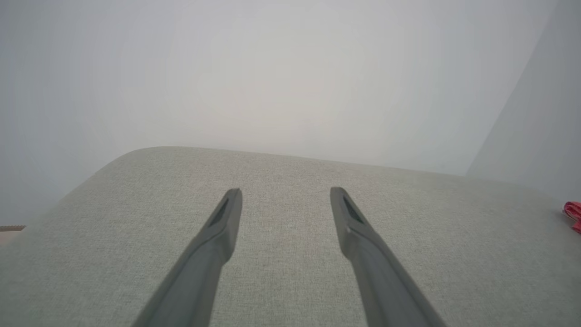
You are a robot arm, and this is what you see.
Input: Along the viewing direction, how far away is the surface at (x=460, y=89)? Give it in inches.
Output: Depth: 24.9 inches.
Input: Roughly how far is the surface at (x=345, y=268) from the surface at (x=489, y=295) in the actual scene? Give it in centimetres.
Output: approx 17.0 centimetres
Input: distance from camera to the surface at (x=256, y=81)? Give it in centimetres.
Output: The depth is 59.3 centimetres.
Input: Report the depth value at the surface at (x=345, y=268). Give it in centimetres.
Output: That's 24.8 centimetres.
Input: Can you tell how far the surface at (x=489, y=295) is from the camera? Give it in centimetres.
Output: Maybe 23.7 centimetres.
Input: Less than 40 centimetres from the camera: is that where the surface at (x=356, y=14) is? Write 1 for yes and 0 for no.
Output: 0
